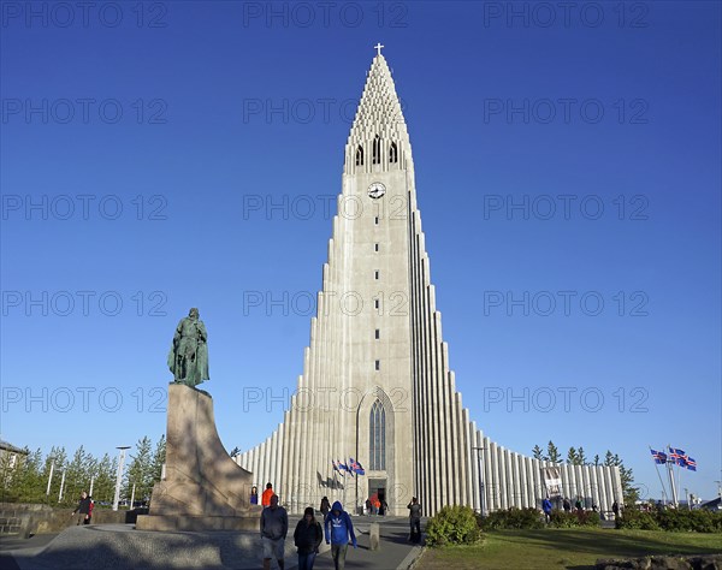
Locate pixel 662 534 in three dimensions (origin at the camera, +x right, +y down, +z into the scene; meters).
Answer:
(11.43, 9.47, 21.64)

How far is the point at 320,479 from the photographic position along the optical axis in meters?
43.9

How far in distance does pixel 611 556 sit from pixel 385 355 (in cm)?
3244

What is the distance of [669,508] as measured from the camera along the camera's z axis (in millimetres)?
24875

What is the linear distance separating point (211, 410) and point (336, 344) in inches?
1131

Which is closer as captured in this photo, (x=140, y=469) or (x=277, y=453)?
(x=277, y=453)

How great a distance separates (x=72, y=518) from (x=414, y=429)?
26.9 m

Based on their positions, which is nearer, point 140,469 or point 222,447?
point 222,447

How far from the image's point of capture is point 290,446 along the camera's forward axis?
1753 inches

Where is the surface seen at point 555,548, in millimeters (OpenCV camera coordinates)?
(5908, 8030, 17344)

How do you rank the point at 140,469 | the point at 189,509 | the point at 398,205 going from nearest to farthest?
the point at 189,509 → the point at 398,205 → the point at 140,469

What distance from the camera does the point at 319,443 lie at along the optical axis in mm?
44469

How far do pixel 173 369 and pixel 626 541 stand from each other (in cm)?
1610

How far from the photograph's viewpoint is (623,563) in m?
12.2

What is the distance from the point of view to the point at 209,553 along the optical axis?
13.7 m

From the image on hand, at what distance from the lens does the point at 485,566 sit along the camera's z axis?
545 inches

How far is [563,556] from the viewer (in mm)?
15570

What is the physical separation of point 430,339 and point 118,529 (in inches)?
1272

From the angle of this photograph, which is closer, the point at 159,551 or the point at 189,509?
the point at 159,551

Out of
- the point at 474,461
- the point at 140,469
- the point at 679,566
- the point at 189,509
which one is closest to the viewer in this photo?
the point at 679,566

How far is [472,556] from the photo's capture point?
15.9 m

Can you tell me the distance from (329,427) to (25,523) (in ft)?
86.3

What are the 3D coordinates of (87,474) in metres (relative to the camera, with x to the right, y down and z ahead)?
(-34.88, 24.15, 72.69)
